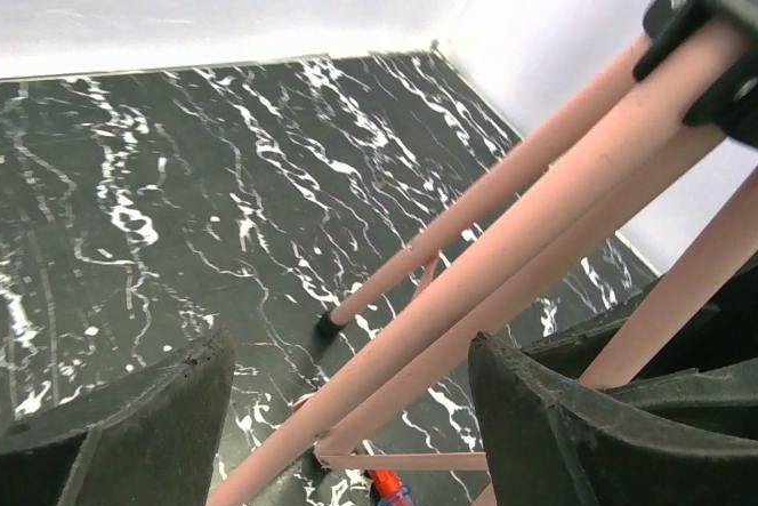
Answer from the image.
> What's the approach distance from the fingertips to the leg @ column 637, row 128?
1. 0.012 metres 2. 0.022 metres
2. 0.022 metres
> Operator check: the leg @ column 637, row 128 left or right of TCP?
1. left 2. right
2. right
